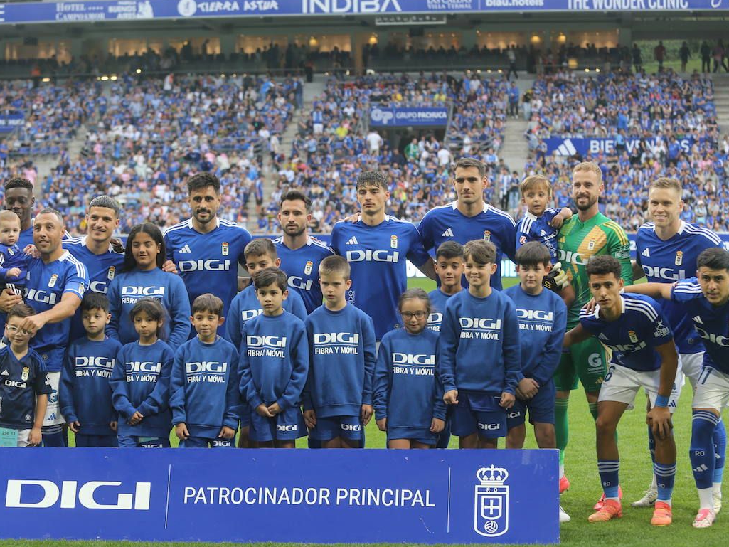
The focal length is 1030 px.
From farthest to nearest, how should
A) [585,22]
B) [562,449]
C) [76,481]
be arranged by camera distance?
1. [585,22]
2. [562,449]
3. [76,481]

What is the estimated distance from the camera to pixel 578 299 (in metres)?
7.32

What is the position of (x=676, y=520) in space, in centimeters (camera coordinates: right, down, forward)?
(196, 155, 653)

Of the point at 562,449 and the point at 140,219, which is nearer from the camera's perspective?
the point at 562,449

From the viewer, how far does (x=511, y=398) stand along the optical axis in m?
6.45

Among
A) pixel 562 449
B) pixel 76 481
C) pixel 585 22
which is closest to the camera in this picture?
pixel 76 481

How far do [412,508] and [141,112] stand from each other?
117ft

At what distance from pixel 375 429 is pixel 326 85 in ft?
104

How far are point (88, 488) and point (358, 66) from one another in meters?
36.9

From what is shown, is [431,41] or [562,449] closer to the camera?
[562,449]

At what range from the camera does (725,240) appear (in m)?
26.5

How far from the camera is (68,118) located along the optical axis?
39331 mm

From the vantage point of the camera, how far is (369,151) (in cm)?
3646

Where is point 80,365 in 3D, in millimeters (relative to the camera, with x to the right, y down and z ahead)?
(-1866, 608, 6732)

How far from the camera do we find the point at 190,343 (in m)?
6.49

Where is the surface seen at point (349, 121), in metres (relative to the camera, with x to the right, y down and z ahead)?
(-0.55, -5.53, 37.84)

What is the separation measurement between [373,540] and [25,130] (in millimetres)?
36323

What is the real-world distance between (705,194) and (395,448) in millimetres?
28313

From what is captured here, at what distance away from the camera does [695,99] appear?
37.8 meters

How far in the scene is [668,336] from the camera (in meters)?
6.47

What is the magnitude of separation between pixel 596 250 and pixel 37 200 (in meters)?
30.2

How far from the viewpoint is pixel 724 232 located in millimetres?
29132

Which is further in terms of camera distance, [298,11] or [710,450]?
[298,11]
